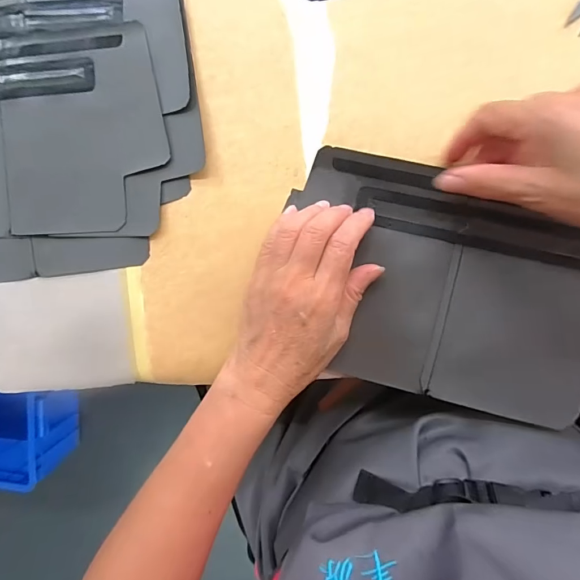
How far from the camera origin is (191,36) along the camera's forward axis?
1.044ft

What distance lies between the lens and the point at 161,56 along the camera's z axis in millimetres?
316

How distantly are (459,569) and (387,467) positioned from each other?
13.4 cm

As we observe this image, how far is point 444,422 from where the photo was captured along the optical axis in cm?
33.1

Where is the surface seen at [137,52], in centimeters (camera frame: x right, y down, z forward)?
(-12.8, -20.0, 31.9)

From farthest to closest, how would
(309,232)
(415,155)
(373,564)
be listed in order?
(415,155), (309,232), (373,564)

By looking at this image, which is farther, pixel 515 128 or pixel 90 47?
pixel 90 47

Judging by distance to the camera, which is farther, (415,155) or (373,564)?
(415,155)

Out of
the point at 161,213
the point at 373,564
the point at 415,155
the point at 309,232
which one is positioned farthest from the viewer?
the point at 161,213

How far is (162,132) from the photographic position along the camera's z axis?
1.064 feet

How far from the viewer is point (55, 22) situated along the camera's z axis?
0.32 meters

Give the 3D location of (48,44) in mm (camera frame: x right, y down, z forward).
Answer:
(-205, -210, 321)

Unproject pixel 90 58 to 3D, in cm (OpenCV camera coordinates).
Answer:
(-17.0, -19.7, 32.2)

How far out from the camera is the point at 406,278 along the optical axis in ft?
1.03

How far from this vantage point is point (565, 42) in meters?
0.28

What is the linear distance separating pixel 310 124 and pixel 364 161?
53 millimetres

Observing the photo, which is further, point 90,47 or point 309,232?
point 90,47

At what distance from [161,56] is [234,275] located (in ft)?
0.63

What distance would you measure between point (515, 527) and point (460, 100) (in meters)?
0.27

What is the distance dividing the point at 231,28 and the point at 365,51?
0.366 ft

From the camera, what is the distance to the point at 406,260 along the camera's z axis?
0.31 metres

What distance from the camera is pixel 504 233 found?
0.974ft

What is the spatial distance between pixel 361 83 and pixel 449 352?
0.22 m
